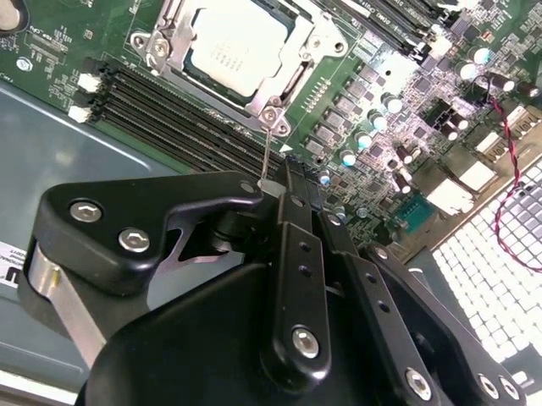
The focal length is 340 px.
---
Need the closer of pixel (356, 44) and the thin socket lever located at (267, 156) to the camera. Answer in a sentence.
Depth-wise, of pixel (356, 44) and the thin socket lever located at (267, 156), the nearer is pixel (356, 44).
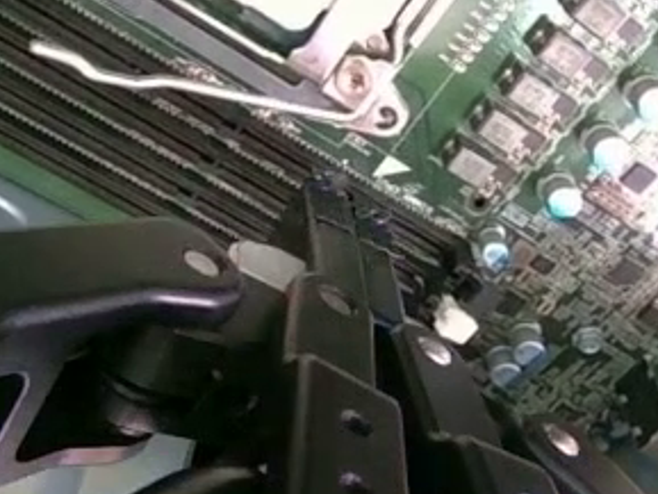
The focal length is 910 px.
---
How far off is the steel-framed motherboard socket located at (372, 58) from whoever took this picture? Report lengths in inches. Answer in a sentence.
The range from the camera to the steel-framed motherboard socket located at (372, 58) is 7.8 inches.
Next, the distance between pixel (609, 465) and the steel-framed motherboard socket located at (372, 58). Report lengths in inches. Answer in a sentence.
The distance of pixel (609, 465) from the steel-framed motherboard socket located at (372, 58) is about 4.2 inches.
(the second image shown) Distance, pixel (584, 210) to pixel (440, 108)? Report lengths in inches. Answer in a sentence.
The segment joining pixel (584, 210) and pixel (440, 108) has a length of 1.8 inches.
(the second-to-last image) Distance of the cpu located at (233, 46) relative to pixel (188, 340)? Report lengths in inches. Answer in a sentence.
Pixel (188, 340) and the cpu located at (233, 46) sit about 6.2 inches from each other.
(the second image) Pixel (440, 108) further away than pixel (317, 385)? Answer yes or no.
Yes.
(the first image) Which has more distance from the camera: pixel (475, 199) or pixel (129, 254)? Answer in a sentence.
Of pixel (129, 254) and pixel (475, 199), the one sitting further away is pixel (475, 199).
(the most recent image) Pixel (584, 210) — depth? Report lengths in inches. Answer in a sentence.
The depth of pixel (584, 210) is 8.8 inches.
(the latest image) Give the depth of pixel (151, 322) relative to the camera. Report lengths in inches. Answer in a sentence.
The z-distance from the camera to pixel (151, 322) is 4.1 inches.
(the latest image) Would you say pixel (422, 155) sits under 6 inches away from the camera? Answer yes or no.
No.
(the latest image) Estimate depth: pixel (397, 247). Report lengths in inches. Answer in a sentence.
Pixel (397, 247) is at a depth of 8.9 inches.
